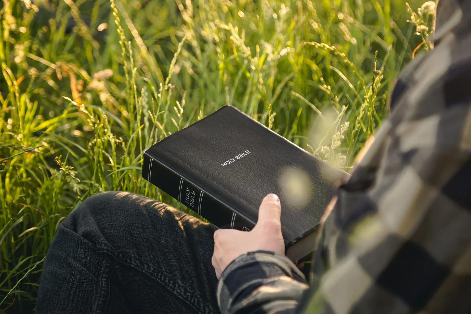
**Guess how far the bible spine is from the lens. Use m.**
0.689 metres

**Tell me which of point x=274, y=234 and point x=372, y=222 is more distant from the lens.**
point x=274, y=234

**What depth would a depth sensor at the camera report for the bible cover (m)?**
0.701 metres

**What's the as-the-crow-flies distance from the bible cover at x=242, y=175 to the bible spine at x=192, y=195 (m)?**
0.058 metres

